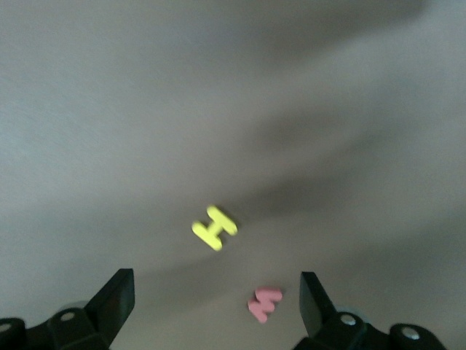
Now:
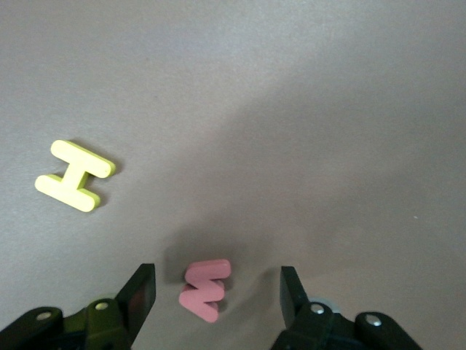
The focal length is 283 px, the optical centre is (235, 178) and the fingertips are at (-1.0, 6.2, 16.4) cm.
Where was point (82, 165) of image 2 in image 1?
[221, 224]
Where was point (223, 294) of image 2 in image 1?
[273, 308]
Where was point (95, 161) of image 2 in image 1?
[230, 224]
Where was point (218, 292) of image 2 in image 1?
[271, 306]
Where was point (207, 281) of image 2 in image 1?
[267, 299]
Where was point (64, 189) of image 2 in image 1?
[208, 235]
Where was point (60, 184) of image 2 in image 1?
[207, 232]
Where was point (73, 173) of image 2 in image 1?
[215, 227]
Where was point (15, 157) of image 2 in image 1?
[186, 214]
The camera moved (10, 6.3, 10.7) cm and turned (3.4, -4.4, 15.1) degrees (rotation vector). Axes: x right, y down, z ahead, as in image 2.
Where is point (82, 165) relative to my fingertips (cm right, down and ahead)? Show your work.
Same point in image 1: (221, 224)
Lens distortion: small
Corrected for the turn = (221, 224) rotated by (-3.4, 4.4, -15.1) degrees = (257, 241)
Shift in x = 257 - 82 = 175 px
Pixels from centre = 257 - 235 = 22 px
Depth = (focal length * move right - pixels from centre * move ahead) / shift = (283 * 10 - 22 * 10.7) / 175 = (2830 - 235.4) / 175 = 2594.6 / 175 = 14.8 cm
Right of the camera = (x - centre x) * depth / focal length = (82 - 235) * 14.8 / 283 = -8.0 cm
Down from the camera = (y - centre y) * depth / focal length = (165 - 178) * 14.8 / 283 = -0.7 cm
From the fingertips = (right, down, depth) - fingertips = (-8.0, -0.7, 14.8) - (-1.0, 6.2, 16.4) = (-7.0, -6.9, -1.6) cm
Between the fingers? no
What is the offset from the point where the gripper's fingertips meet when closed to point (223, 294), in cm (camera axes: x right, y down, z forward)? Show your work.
Same point in image 1: (273, 308)
Lens distortion: small
Corrected for the turn = (273, 308) rotated by (-3.4, 4.4, -15.1) degrees = (333, 313)
Shift in x = 333 - 223 = 110 px
Pixels from centre = 333 - 235 = 98 px
Depth = (focal length * move right - pixels from centre * move ahead) / shift = (283 * 10 - 98 * 10.7) / 110 = (2830 - 1048.6) / 110 = 1781.4 / 110 = 16.2 cm
Right of the camera = (x - centre x) * depth / focal length = (223 - 235) * 16.2 / 283 = -0.7 cm
Down from the camera = (y - centre y) * depth / focal length = (294 - 178) * 16.2 / 283 = 6.6 cm
From the fingertips = (right, down, depth) - fingertips = (-0.7, 6.6, 16.2) - (-1.0, 6.2, 16.4) = (0.3, 0.4, -0.2) cm
Between the fingers? yes
